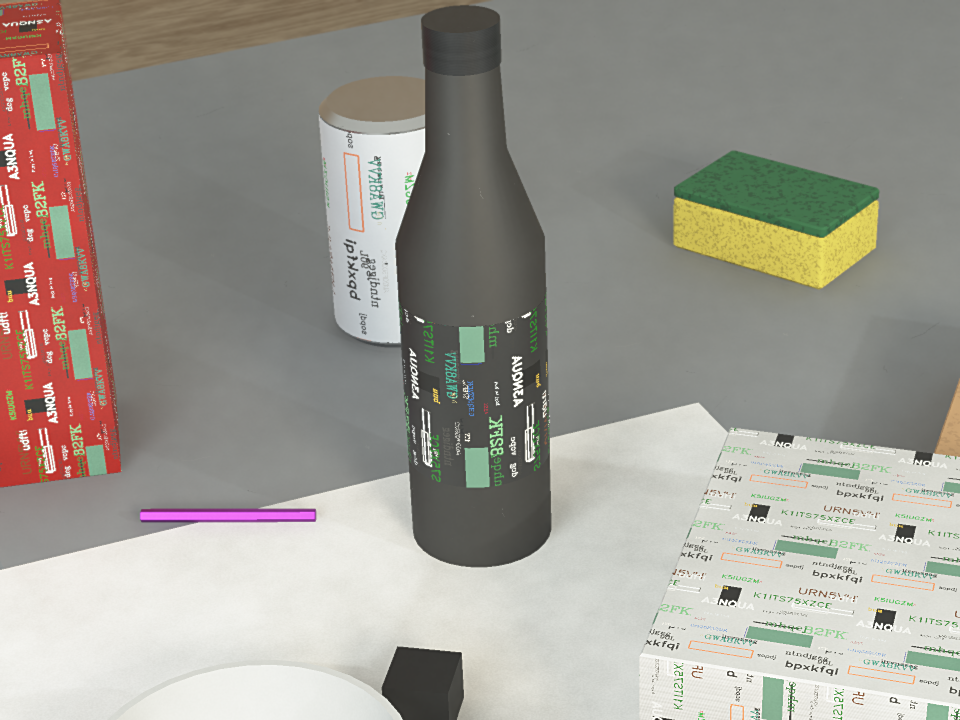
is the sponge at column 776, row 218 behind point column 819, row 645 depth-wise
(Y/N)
Y

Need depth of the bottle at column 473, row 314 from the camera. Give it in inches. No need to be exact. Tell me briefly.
It's 32 in away.

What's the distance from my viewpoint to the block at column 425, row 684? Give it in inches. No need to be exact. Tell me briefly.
30 in from the camera.

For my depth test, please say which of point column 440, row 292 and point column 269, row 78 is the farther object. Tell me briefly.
I'd go with point column 269, row 78.

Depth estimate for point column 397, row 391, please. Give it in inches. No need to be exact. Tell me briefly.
I'd say 39 in.

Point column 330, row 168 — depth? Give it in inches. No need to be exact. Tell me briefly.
Point column 330, row 168 sits about 39 in away.

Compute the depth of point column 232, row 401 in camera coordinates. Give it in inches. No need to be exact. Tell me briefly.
39 in.

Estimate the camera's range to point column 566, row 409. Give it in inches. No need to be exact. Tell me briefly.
Around 39 in.

